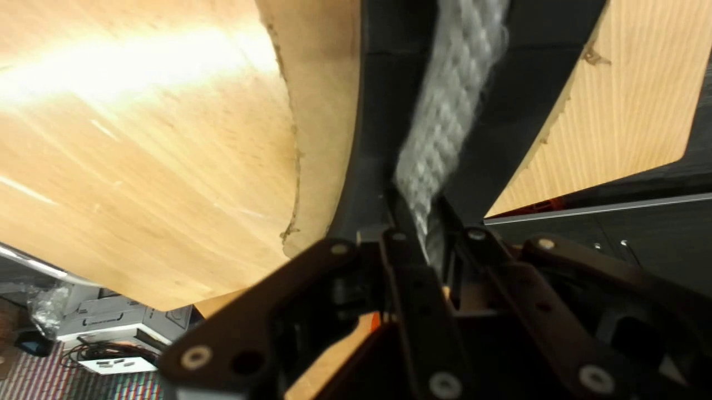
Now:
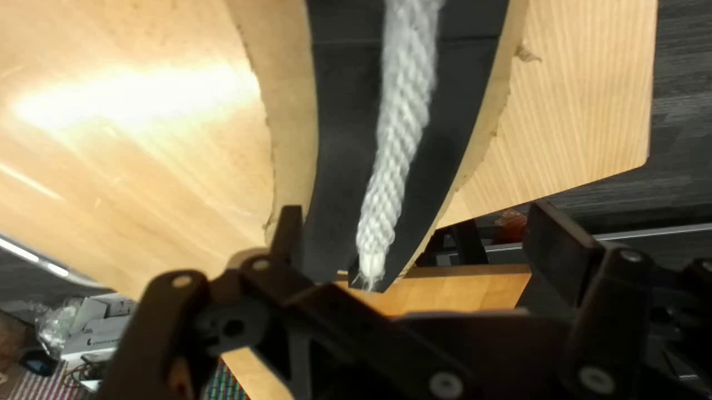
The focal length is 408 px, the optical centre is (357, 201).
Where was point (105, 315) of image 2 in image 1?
[99, 296]
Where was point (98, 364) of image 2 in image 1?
[95, 344]
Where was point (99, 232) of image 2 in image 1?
[98, 236]
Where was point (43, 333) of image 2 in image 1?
[37, 315]
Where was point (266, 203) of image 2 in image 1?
[282, 207]
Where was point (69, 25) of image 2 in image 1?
[58, 17]
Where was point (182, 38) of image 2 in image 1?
[190, 31]
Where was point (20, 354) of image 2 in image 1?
[14, 336]
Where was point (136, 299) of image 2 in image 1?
[138, 299]
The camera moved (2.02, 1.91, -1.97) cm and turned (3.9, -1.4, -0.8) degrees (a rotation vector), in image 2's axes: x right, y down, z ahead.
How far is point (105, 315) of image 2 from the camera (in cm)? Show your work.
Match in image 1: (99, 296)
Lens distortion: small
Corrected for the turn = (99, 296) rotated by (-3.9, 1.4, 0.8) degrees = (107, 321)
Parallax in y = 321 - 315 = 6 px, too small to triangulate
Estimated depth ~ 181.8 cm
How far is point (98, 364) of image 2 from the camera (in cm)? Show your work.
Match in image 1: (95, 344)
Lens distortion: small
Corrected for the turn = (95, 344) rotated by (-3.9, 1.4, 0.8) degrees = (100, 370)
Parallax in y = 370 - 364 = 6 px, too small to triangulate
Estimated depth ~ 175.6 cm
